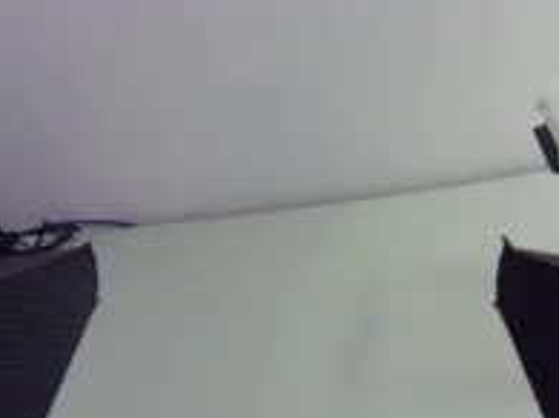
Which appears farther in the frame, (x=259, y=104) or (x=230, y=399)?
(x=259, y=104)

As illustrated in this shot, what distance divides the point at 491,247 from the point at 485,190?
0.158 m

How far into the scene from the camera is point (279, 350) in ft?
1.828

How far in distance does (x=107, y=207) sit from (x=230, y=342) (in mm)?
380

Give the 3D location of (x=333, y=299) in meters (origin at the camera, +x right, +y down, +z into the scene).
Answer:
(0.052, 0.088, 0.621)

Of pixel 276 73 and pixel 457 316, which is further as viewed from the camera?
pixel 276 73

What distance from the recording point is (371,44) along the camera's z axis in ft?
2.511

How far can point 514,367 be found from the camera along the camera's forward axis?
46.5cm

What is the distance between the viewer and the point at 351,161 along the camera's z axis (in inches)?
32.63

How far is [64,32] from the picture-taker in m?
0.790

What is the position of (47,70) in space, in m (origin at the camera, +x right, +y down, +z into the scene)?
(-0.311, -0.177, 0.812)

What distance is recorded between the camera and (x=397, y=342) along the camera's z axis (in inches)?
20.97

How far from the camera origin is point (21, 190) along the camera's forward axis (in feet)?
2.909

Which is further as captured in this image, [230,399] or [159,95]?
[159,95]

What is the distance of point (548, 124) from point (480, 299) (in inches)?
7.25

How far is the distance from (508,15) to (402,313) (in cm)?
40.5

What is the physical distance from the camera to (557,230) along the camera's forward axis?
2.126 feet

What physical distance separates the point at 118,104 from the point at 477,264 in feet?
1.611

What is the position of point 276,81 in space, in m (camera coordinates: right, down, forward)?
(-0.004, -0.158, 0.795)

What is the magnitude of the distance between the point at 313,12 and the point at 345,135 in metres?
0.161

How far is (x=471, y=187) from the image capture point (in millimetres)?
798

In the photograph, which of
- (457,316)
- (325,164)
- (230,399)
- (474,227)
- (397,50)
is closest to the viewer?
(230,399)

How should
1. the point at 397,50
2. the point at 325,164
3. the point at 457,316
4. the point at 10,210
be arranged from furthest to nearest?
the point at 10,210 → the point at 325,164 → the point at 397,50 → the point at 457,316
